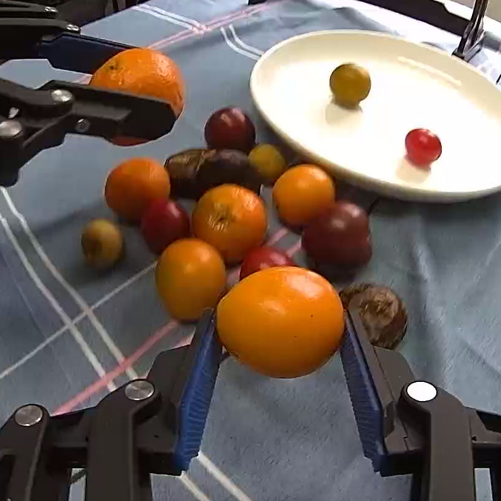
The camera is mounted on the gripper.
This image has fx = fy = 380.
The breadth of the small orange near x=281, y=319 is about 37 millimetres.
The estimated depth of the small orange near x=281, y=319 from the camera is 102 millimetres.
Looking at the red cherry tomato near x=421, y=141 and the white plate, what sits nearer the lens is the red cherry tomato.
